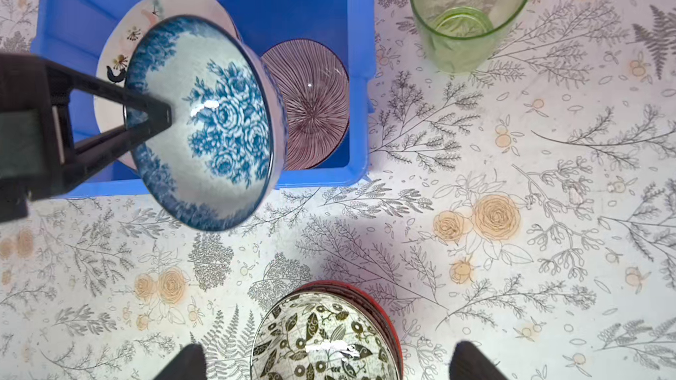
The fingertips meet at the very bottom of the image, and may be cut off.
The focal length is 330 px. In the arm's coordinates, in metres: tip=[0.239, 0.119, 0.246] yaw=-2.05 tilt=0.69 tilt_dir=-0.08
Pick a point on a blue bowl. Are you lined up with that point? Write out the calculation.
Blue bowl: at (214, 127)
Going straight down, the gripper lands at: (401, 272)
Error right in the picture: about -0.118 m
Error up in the picture: about 0.106 m
Picture right, in the arm's axes = (cos(yaw), sin(yaw)) = (cos(-2.05), sin(-2.05)) = (-0.461, -0.887)
Picture up, in the arm's axes = (-sin(yaw), cos(yaw)) = (0.887, -0.461)
Move = error right * picture right + error up * picture up = -0.118 * (-0.461, -0.887) + 0.106 * (0.887, -0.461) = (0.148, 0.056) m
New position = tip + move = (0.239, 0.119) + (0.148, 0.056) = (0.387, 0.175) m
Distance to move = sqrt(0.148^2 + 0.056^2) = 0.158 m
Lined up (within 0.02 m)? 0.158 >= 0.02, so no
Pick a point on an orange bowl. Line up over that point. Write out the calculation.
Orange bowl: at (388, 334)
Going straight down, the gripper lands at: (401, 272)
Error right in the picture: about -0.004 m
Error up in the picture: about -0.036 m
Picture right, in the arm's axes = (cos(yaw), sin(yaw)) = (cos(-2.05), sin(-2.05)) = (-0.461, -0.887)
Picture up, in the arm's axes = (-sin(yaw), cos(yaw)) = (0.887, -0.461)
Move = error right * picture right + error up * picture up = -0.004 * (-0.461, -0.887) + (-0.036) * (0.887, -0.461) = (-0.030, 0.020) m
New position = tip + move = (0.239, 0.119) + (-0.030, 0.020) = (0.209, 0.139) m
Distance to move = sqrt((-0.030)^2 + 0.020^2) = 0.036 m
Lined up before the move (within 0.02 m)? 0.036 >= 0.02, so no
